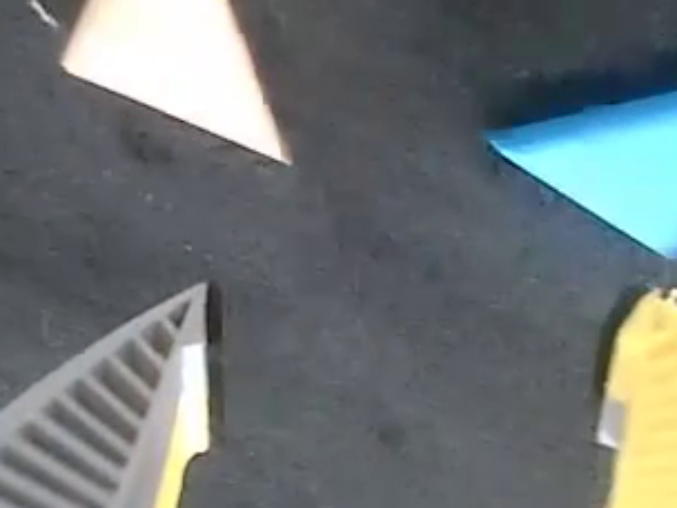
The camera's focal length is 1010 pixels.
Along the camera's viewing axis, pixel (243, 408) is 18.6 centimeters out.
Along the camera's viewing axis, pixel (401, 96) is 16.0 centimeters out.
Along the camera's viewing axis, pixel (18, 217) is 16.1 centimeters out.
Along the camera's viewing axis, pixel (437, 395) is 19.1 centimeters out.
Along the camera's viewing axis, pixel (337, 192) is 16.7 centimeters out.
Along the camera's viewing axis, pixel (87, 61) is 15.0 centimeters out.
